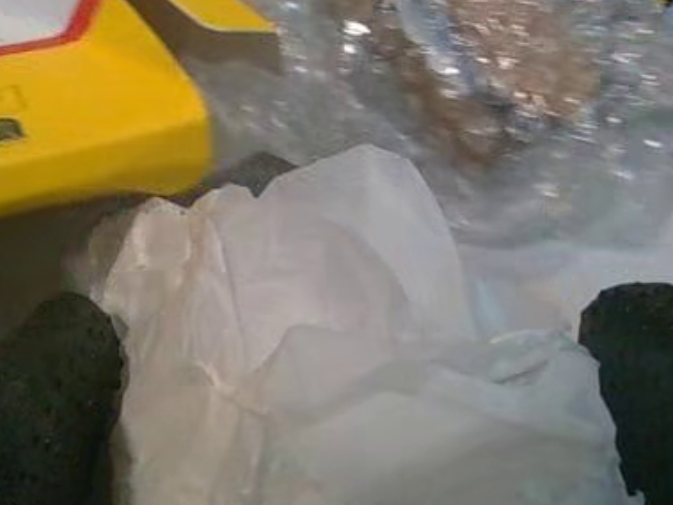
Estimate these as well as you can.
(1) Are the camera and the crumpled white tissue at (343, 413) more than 0.034m apart? Answer yes or no.
Solution: Yes
(2) Between the crumpled white tissue at (343, 413) and the surface at (453, 159), what's the distance?
Solution: 0.074m
(3) From the camera, how far is the surface at (602, 253)?
Solution: 0.137m
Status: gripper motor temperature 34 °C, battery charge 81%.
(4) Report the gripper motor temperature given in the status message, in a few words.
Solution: 34 °C
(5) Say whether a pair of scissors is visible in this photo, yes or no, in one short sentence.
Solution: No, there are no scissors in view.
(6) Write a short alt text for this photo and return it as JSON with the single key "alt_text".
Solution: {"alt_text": "Close-up of crumpled, translucent white material between two dark gripper fingers, with a yellow object and shiny clear plastic behind it."}
(7) Give me the range from the camera to the surface at (190, 418).
Solution: 0.079m
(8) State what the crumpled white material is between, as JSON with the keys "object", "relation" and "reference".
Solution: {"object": "crumpled white material", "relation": "between", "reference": "two dark gripper fingers"}
